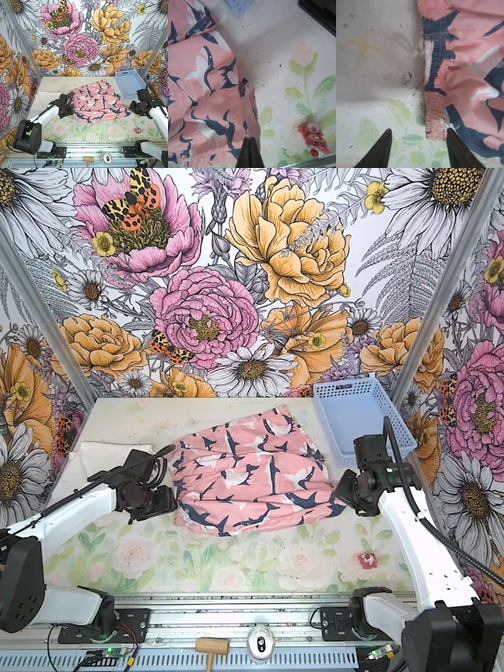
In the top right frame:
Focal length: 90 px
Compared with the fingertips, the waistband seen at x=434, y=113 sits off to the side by 21 mm right.
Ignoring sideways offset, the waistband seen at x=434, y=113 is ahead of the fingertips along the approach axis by 32 mm.
